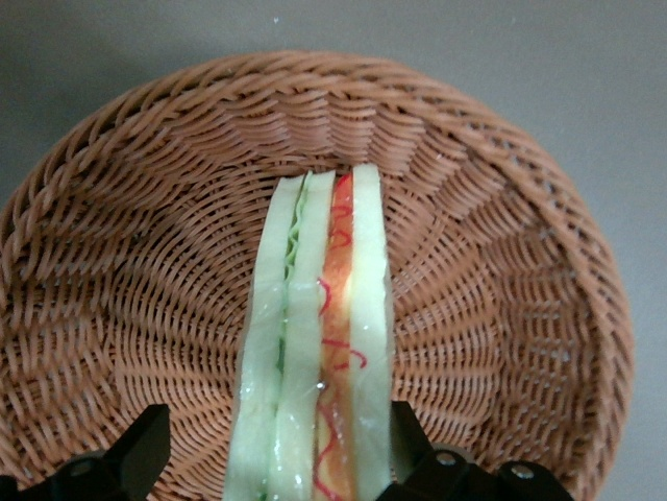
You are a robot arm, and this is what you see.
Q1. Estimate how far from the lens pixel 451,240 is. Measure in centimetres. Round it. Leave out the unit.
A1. 21

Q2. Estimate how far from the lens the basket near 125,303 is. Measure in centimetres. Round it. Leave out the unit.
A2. 21

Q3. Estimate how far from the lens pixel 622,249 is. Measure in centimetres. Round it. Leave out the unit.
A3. 22

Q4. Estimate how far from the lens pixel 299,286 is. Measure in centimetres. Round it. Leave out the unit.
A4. 15

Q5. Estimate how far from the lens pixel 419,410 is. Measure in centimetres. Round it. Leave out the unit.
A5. 22

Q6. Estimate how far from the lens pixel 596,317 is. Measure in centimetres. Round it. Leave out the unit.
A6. 17

